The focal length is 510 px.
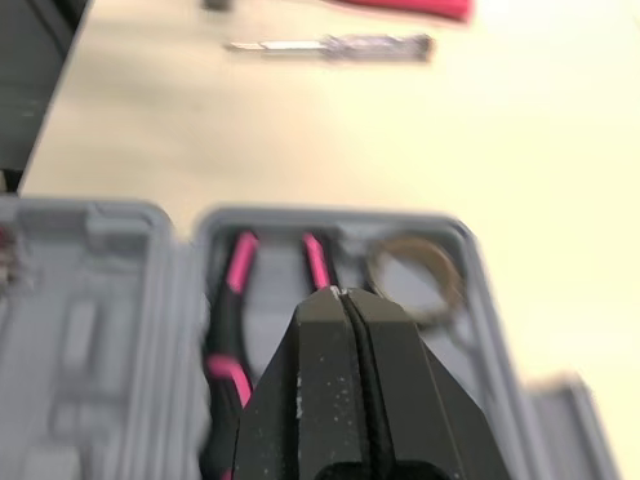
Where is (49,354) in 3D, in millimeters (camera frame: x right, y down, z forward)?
(-97, 41, 175)

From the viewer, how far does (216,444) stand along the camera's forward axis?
0.508ft

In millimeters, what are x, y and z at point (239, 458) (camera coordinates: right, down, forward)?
(-10, 26, 58)

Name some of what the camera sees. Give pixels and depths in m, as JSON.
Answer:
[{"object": "pliers", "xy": [227, 351], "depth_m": 0.173}]

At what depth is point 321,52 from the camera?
0.316 m

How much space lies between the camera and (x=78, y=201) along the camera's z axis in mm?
198

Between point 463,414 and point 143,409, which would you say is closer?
point 463,414

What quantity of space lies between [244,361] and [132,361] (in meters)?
0.041

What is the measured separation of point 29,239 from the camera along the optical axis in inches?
7.83

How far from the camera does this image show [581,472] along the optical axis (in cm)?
15.5

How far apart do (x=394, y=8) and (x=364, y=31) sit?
3.8 centimetres

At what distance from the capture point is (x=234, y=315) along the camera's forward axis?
0.598ft

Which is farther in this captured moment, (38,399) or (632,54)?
(632,54)

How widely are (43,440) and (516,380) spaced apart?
163 mm

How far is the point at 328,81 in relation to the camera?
29.9 cm

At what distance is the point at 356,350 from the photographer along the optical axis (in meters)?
0.071

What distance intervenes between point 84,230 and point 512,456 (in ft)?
0.590

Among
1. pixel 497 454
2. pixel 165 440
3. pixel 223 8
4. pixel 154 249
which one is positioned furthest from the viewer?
pixel 223 8
